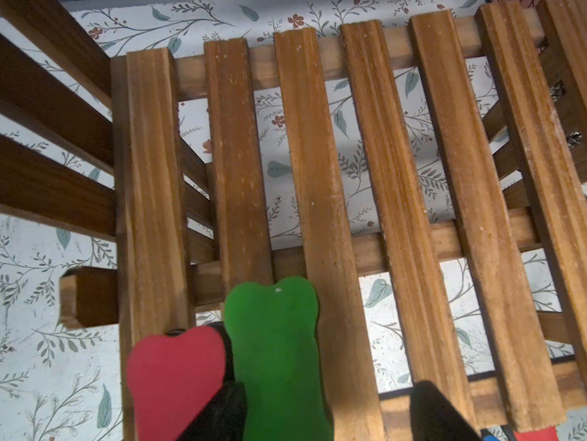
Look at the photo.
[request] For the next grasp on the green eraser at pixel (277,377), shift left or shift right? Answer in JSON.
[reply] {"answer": "left"}
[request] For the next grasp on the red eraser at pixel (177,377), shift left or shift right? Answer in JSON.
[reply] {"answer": "left"}
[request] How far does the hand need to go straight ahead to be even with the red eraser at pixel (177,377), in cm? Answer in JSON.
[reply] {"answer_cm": 0.8}
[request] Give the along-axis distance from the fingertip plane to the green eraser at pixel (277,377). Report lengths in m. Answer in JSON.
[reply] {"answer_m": 0.008}
